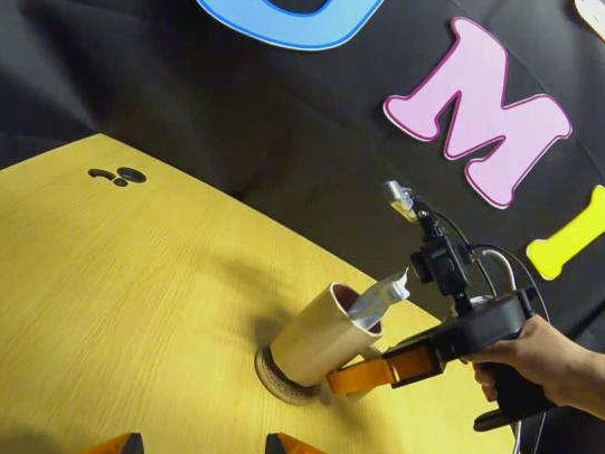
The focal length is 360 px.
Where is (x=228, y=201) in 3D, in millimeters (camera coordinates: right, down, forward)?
(-142, -57, 687)

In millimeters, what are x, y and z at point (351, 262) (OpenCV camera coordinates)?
(110, 85, 787)

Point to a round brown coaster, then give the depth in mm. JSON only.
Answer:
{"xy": [281, 379], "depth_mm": 342}

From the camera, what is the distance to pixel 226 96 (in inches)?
23.03

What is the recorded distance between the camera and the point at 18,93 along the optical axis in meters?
0.455

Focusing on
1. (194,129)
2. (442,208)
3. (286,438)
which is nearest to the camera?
(286,438)

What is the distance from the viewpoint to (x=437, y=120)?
0.600 meters

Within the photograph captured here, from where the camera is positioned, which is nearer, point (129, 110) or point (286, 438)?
point (286, 438)

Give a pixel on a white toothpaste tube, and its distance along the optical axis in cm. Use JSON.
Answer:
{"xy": [381, 295], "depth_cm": 30.8}

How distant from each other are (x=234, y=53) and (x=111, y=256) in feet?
1.407

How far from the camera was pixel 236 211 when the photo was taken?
26.22 inches

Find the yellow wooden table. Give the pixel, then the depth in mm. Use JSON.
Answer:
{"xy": [1, 318], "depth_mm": 196}

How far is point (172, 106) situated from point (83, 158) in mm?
194

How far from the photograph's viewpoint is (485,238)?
0.734 metres

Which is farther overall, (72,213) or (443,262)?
(72,213)

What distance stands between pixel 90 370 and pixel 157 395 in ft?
0.196

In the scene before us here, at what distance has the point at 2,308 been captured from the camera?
0.668ft

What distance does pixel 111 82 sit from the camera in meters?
0.541

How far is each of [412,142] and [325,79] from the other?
0.644ft

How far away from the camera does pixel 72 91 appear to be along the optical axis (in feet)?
1.701

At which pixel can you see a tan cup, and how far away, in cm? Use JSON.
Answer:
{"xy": [320, 334], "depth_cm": 32.2}
